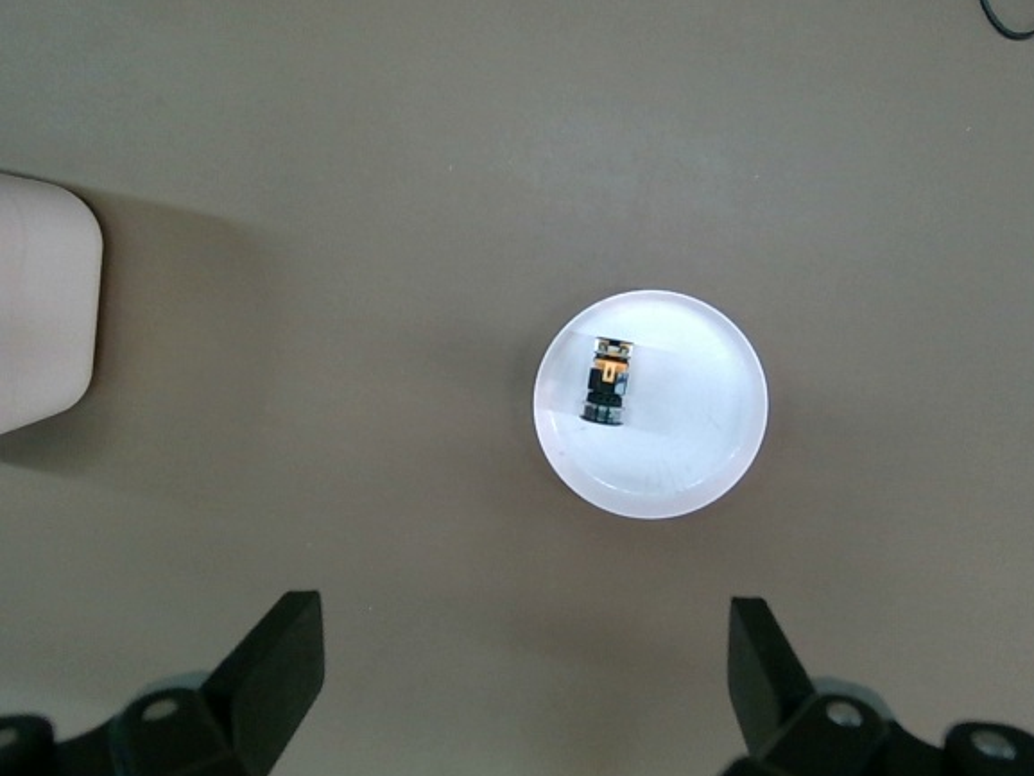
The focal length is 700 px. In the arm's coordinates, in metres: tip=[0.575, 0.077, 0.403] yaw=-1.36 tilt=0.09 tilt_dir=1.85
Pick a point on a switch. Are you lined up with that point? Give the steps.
Switch: at (610, 380)
Where the gripper would land: (603, 378)
Error right in the picture ≈ 0.006 m
Error up in the picture ≈ -0.002 m
Picture right, in the arm's axes = (cos(yaw), sin(yaw)) = (cos(-1.36), sin(-1.36)) = (0.209, -0.978)
Picture up, in the arm's axes = (-sin(yaw), cos(yaw)) = (0.978, 0.209)
Move = error right · picture right + error up · picture up = 0.006 · (0.209, -0.978) + (-0.002) · (0.978, 0.209) = (-0.001, -0.006) m
Target = tip + move = (0.575, 0.077) + (-0.001, -0.006) = (0.574, 0.071) m
Distance to move = √((-0.001)² + (-0.006)²) = 0.006 m
Lined up (within 0.02 m)? 0.006 < 0.02, so yes
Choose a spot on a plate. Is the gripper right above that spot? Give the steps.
Plate: at (690, 448)
Where the gripper would land: (603, 378)
Error right in the picture ≈ 0.069 m
Error up in the picture ≈ -0.062 m
Picture right, in the arm's axes = (cos(yaw), sin(yaw)) = (cos(-1.36), sin(-1.36)) = (0.209, -0.978)
Picture up, in the arm's axes = (-sin(yaw), cos(yaw)) = (0.978, 0.209)
Move = error right · picture right + error up · picture up = 0.069 · (0.209, -0.978) + (-0.062) · (0.978, 0.209) = (-0.046, -0.080) m
Target = tip + move = (0.575, 0.077) + (-0.046, -0.080) = (0.529, -0.003) m
Distance to move = √((-0.046)² + (-0.080)²) = 0.092 m
Lined up (within 0.02 m)? 0.092 ≥ 0.02, so no
